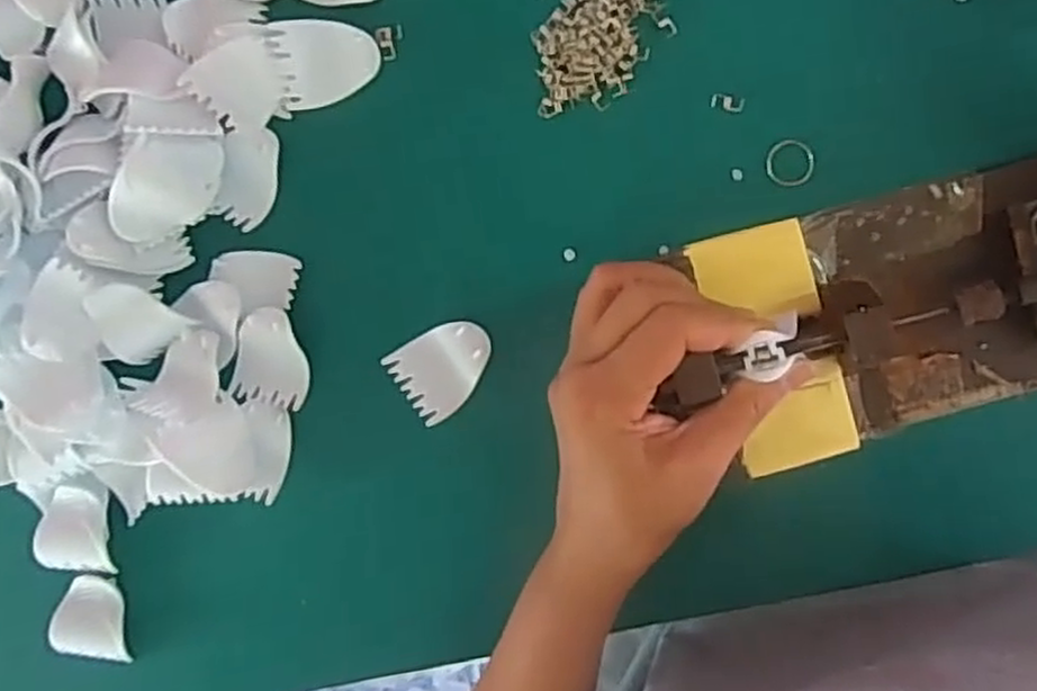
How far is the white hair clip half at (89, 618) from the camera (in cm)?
41.2
